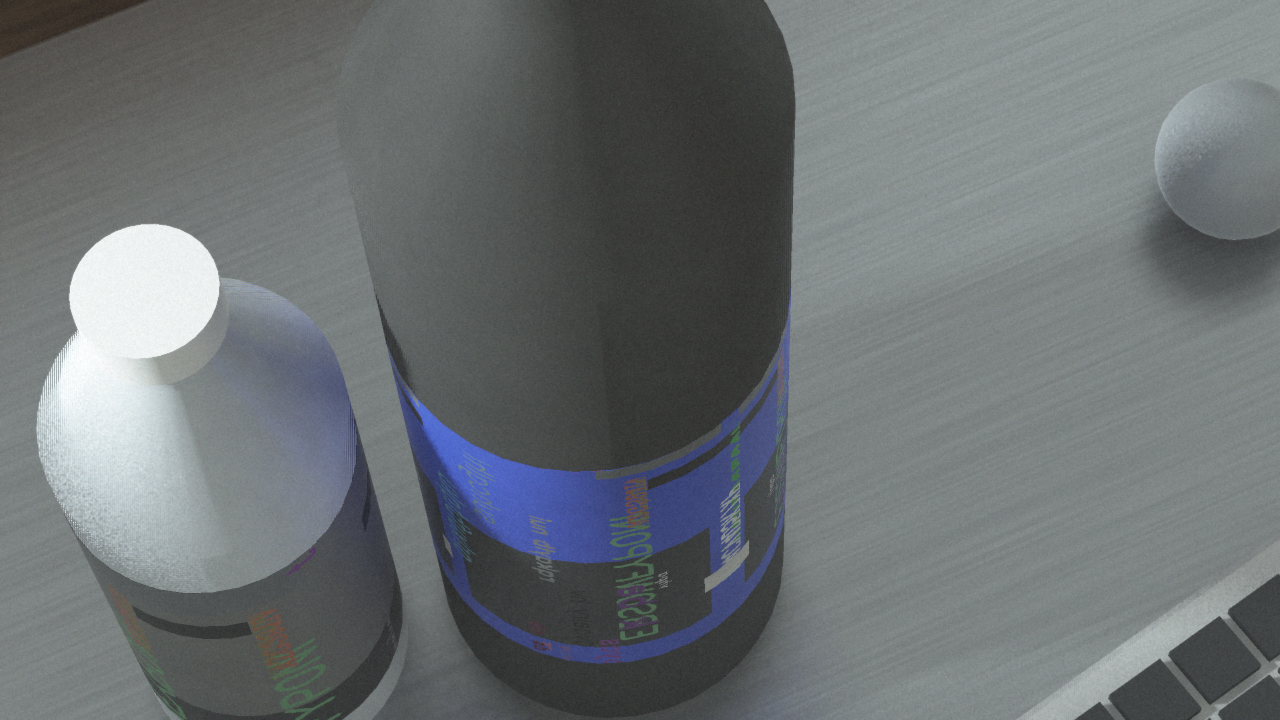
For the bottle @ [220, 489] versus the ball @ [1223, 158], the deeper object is the ball.
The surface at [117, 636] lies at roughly 812 millimetres from the camera.
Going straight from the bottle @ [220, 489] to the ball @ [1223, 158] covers 294 millimetres.
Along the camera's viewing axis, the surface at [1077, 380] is 835 millimetres out.
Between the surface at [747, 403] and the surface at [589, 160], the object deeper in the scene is the surface at [747, 403].
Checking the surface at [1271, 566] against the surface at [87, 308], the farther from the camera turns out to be the surface at [1271, 566].
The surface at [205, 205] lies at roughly 865 millimetres from the camera.
